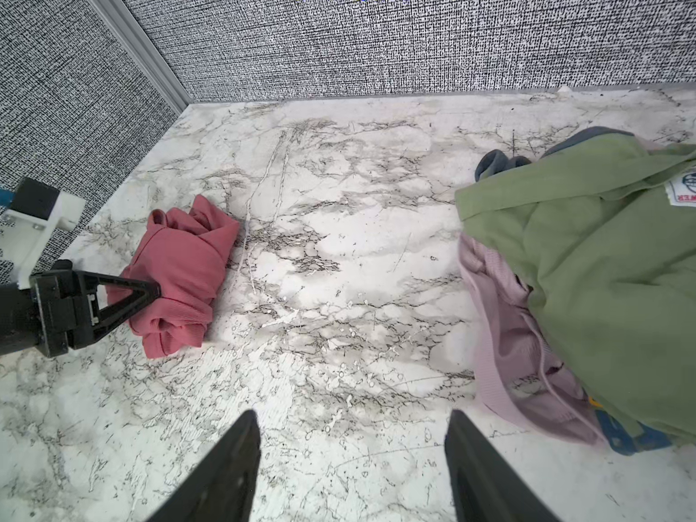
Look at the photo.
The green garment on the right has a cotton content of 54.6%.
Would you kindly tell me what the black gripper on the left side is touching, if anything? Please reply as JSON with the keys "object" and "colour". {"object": "folded cloth", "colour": "red"}
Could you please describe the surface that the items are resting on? A white and grey marble-patterned surface
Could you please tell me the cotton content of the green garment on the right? The green garment's cotton content is 54.6%.
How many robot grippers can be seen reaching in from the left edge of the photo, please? Just one
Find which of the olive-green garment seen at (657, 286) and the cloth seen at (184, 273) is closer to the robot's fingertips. The olive-green garment
